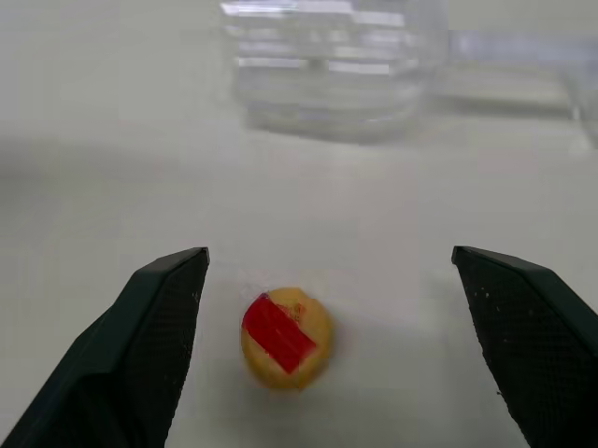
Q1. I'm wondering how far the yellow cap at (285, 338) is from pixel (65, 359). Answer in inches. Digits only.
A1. 2.2

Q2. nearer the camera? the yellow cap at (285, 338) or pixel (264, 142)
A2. yellow cap at (285, 338)

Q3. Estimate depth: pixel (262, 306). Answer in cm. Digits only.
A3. 10.8

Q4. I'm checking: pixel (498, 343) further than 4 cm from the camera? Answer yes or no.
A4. Yes.

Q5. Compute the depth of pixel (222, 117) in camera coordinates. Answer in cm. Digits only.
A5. 17.3

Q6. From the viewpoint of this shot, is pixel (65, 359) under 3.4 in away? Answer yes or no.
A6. Yes.

